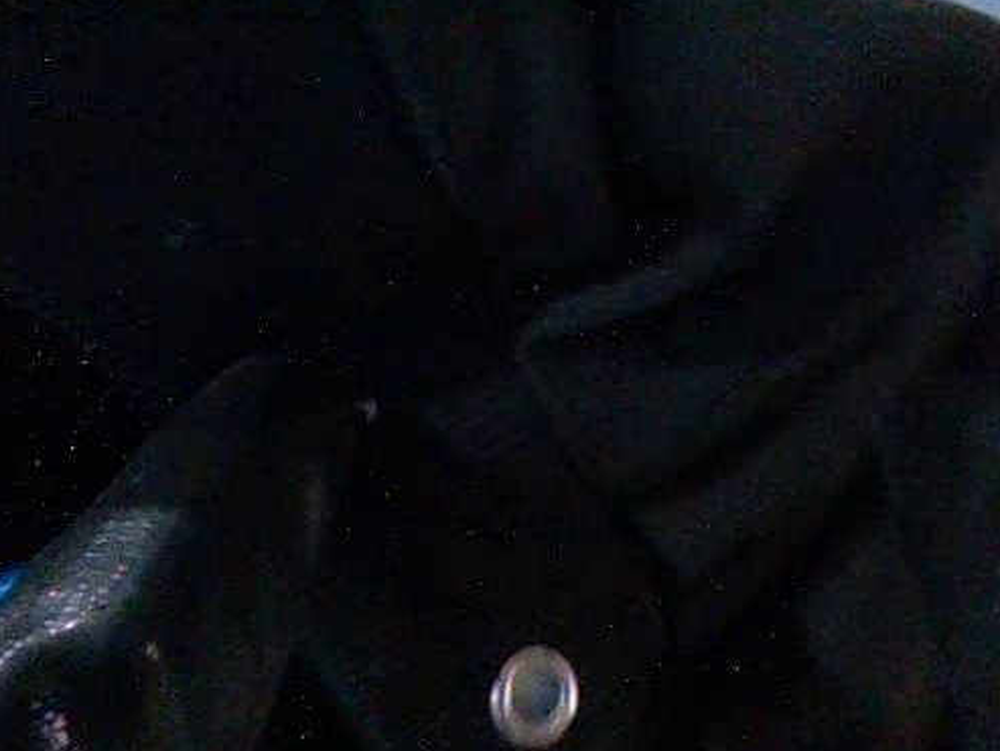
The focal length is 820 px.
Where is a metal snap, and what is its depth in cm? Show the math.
Location: (532, 691)
Endpoints: (534, 646), (534, 749)
Span in pixels = 749 − 646 = 103 px
True span ≈ 1.2 cm
Distance = focal length × true span / span in pixels = 820 × 1.2 / 103 = 9.6 cm
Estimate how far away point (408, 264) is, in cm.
9.1
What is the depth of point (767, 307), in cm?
9.6
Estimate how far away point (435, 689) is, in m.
0.092
